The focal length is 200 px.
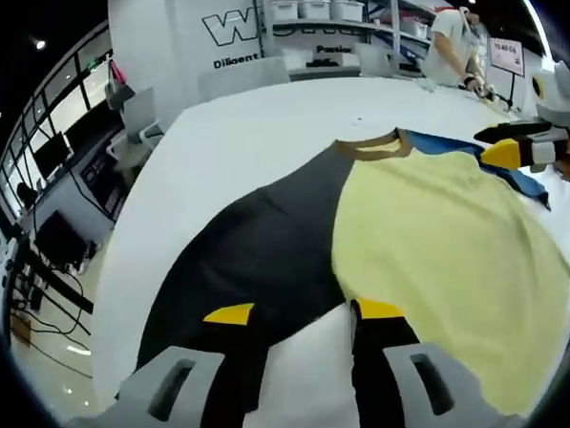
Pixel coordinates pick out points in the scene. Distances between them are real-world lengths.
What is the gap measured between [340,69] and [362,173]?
209.2cm

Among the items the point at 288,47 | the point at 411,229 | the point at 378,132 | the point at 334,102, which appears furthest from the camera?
the point at 288,47

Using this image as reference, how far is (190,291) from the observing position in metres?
0.15

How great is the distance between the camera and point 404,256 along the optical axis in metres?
0.15

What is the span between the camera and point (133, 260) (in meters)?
0.19

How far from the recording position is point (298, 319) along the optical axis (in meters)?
0.13

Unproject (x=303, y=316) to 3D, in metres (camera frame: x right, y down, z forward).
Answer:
(0.012, 0.074, 0.132)

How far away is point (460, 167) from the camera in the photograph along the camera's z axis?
0.711 feet

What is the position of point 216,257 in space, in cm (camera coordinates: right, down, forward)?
(-6.0, 3.8, 16.8)

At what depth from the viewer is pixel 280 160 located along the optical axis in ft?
0.94

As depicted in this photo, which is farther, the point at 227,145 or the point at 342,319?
the point at 227,145

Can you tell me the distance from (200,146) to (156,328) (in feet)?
1.16

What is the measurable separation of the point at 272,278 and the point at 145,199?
0.27 m

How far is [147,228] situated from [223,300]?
0.554 feet

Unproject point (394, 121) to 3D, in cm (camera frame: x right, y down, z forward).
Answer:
(23.8, -20.2, 36.3)

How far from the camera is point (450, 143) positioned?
25.9 centimetres

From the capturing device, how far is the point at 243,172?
0.28 m

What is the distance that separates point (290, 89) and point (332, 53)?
221.6 cm

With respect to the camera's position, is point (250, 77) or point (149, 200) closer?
point (149, 200)

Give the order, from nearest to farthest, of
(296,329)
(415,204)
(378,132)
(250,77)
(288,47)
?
(296,329) < (415,204) < (378,132) < (250,77) < (288,47)

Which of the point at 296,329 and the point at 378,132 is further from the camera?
the point at 378,132

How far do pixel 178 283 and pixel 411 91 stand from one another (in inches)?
38.48

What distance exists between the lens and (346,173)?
237 mm
